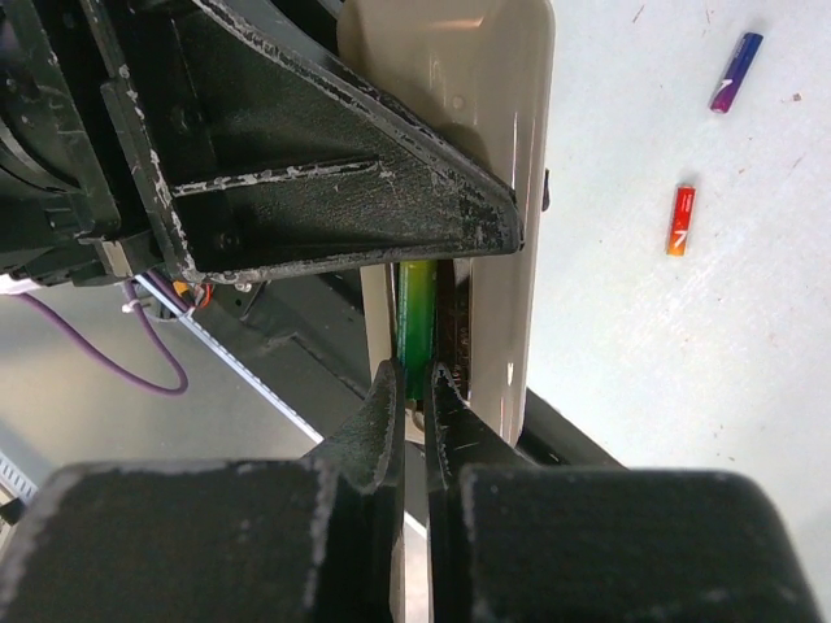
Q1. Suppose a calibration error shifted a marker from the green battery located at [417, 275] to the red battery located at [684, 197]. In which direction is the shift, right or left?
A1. Right

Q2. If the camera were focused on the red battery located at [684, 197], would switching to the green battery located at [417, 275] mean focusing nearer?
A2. Yes

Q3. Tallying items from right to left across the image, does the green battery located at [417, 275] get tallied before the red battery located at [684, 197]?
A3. No

